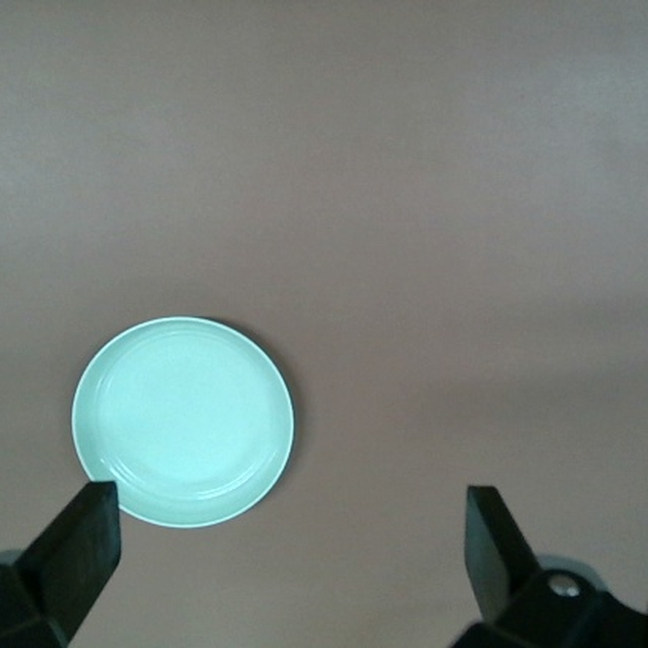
how much distance between gripper fingers and the blue plate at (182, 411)
Give it in cm. No need to be exact. Tell me briefly.
approx 42 cm
